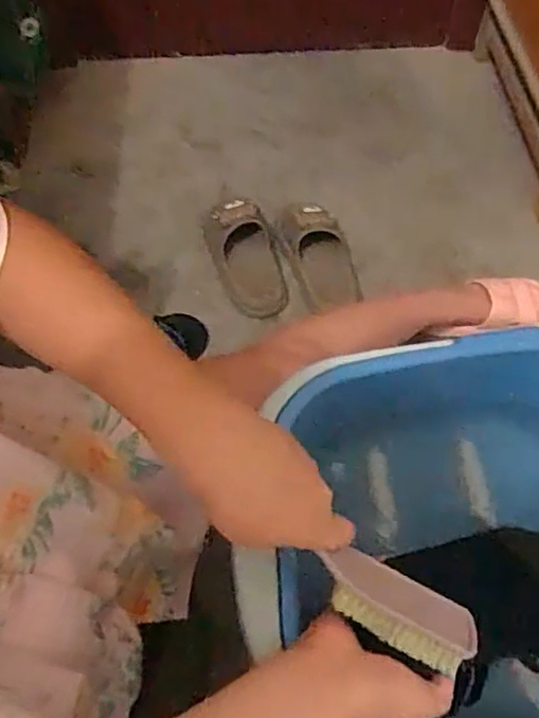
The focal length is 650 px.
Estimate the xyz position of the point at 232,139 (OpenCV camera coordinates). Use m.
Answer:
(-0.076, -0.456, 1.311)

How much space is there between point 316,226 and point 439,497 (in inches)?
24.22

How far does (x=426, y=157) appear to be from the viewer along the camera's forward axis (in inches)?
48.61

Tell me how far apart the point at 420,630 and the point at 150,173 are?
3.353 feet

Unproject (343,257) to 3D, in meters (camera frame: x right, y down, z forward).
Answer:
(0.127, -0.175, 1.098)

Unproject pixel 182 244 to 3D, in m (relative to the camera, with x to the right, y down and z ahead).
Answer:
(-0.157, -0.211, 1.165)

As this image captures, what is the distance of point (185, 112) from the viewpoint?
1.32 meters

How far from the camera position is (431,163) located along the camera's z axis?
1.23 m

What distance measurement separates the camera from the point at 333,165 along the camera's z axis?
128.0cm

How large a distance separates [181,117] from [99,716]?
1.12 m

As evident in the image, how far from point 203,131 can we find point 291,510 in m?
1.09

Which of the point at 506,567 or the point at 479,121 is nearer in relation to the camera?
the point at 506,567

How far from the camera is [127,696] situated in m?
0.52

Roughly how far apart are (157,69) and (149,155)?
0.23 meters

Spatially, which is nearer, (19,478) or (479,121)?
(19,478)

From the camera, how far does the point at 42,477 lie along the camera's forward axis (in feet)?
1.38

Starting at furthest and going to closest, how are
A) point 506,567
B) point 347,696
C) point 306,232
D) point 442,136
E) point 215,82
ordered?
point 215,82, point 442,136, point 306,232, point 506,567, point 347,696

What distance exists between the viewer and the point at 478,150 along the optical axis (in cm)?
119.2

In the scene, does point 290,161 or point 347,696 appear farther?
point 290,161

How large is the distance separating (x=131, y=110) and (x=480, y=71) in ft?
2.28

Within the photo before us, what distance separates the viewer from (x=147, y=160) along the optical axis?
49.00 inches

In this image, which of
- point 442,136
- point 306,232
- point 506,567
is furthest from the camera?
point 442,136

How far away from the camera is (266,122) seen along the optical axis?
132.6 cm
